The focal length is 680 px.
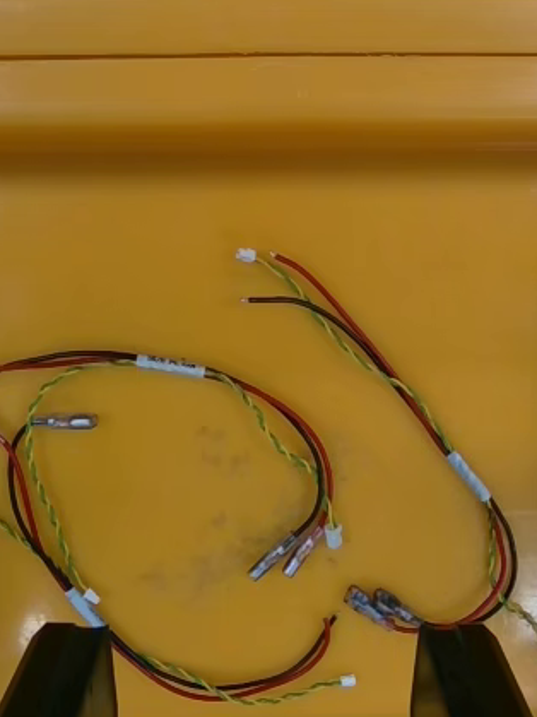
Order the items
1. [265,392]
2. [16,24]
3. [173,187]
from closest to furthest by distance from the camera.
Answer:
[16,24]
[173,187]
[265,392]

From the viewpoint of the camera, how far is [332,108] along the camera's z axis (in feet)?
0.51

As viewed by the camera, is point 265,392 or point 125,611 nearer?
point 265,392

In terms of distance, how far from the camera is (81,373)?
237mm

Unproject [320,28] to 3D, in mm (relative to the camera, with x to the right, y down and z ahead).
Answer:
(12, -76, 151)

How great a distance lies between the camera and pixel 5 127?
157mm

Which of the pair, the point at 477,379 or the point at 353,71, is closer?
the point at 353,71

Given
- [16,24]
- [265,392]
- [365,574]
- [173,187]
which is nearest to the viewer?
[16,24]

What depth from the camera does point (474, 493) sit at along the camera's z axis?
0.834 feet

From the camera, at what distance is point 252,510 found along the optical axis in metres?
0.25

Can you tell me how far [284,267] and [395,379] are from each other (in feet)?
0.18

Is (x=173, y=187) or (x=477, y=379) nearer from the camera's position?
(x=173, y=187)

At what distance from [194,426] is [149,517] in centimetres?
4.0

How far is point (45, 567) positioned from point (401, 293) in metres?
0.17

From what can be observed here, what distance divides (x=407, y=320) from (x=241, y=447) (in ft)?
0.24

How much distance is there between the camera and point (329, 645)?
0.27 metres

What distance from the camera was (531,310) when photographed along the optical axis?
0.23 metres

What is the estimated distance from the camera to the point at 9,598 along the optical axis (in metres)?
0.26

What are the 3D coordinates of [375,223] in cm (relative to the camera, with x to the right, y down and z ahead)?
(3.6, -4.6, 22.5)

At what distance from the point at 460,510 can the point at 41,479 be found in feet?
0.51

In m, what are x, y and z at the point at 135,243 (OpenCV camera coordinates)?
(-0.045, -0.039, 0.225)

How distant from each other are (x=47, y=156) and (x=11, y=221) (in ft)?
0.08

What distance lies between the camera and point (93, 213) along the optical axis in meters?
0.22
